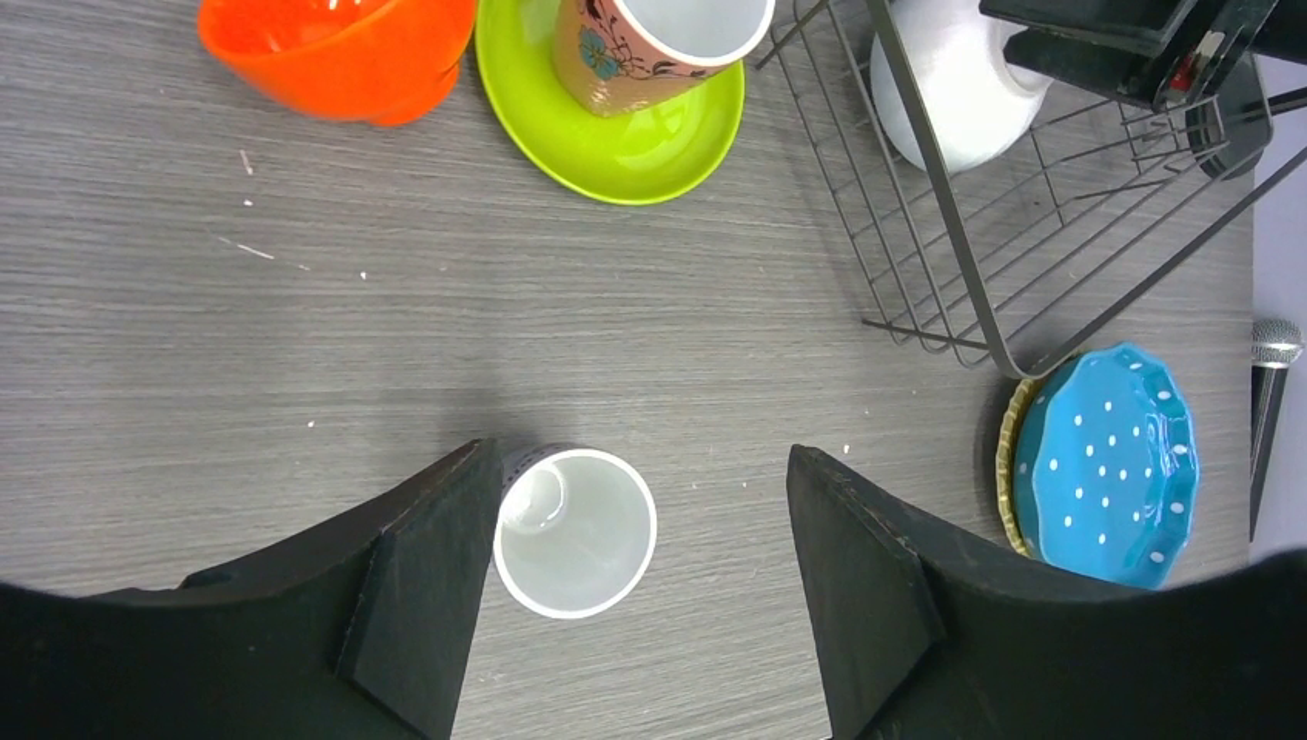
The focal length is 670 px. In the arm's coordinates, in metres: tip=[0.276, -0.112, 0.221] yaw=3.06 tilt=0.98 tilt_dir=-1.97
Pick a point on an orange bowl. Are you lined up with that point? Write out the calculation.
Orange bowl: at (352, 60)
Where the gripper would land if it went straight down: (470, 423)
Offset right in the image: about -0.059 m
Offset up in the image: about 0.134 m
Image right, in the arm's axes = (cos(yaw), sin(yaw)) = (cos(3.06), sin(3.06)) = (-0.997, 0.082)
Image up, in the arm's axes = (-sin(yaw), cos(yaw)) = (-0.082, -0.997)
Move = offset right * image right + offset up * image up = -0.059 * (-0.997, 0.082) + 0.134 * (-0.082, -0.997) = (0.048, -0.138) m
Target = tip + move = (0.276, -0.112) + (0.048, -0.138) = (0.324, -0.250) m
Distance to move = sqrt(0.048^2 + (-0.138)^2) = 0.146 m
Lined up (within 0.02 m)? 0.146 >= 0.02, so no
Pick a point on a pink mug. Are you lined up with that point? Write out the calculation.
Pink mug: at (637, 47)
Where the gripper would land if it went straight down: (470, 423)
Offset right in the image: about 0.044 m
Offset up in the image: about 0.152 m
Image right, in the arm's axes = (cos(yaw), sin(yaw)) = (cos(3.06), sin(3.06)) = (-0.997, 0.082)
Image up, in the arm's axes = (-sin(yaw), cos(yaw)) = (-0.082, -0.997)
Move = offset right * image right + offset up * image up = 0.044 * (-0.997, 0.082) + 0.152 * (-0.082, -0.997) = (-0.056, -0.148) m
Target = tip + move = (0.276, -0.112) + (-0.056, -0.148) = (0.220, -0.260) m
Distance to move = sqrt((-0.056)^2 + (-0.148)^2) = 0.158 m
Lined up (within 0.02 m)? 0.158 >= 0.02, so no
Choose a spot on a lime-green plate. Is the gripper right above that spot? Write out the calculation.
Lime-green plate: at (632, 158)
Where the gripper would land if it went straight down: (470, 423)
Offset right in the image: about 0.083 m
Offset up in the image: about 0.145 m
Image right, in the arm's axes = (cos(yaw), sin(yaw)) = (cos(3.06), sin(3.06)) = (-0.997, 0.082)
Image up, in the arm's axes = (-sin(yaw), cos(yaw)) = (-0.082, -0.997)
Move = offset right * image right + offset up * image up = 0.083 * (-0.997, 0.082) + 0.145 * (-0.082, -0.997) = (-0.095, -0.138) m
Target = tip + move = (0.276, -0.112) + (-0.095, -0.138) = (0.181, -0.250) m
Distance to move = sqrt((-0.095)^2 + (-0.138)^2) = 0.168 m
Lined up (within 0.02 m)? 0.168 >= 0.02, so no
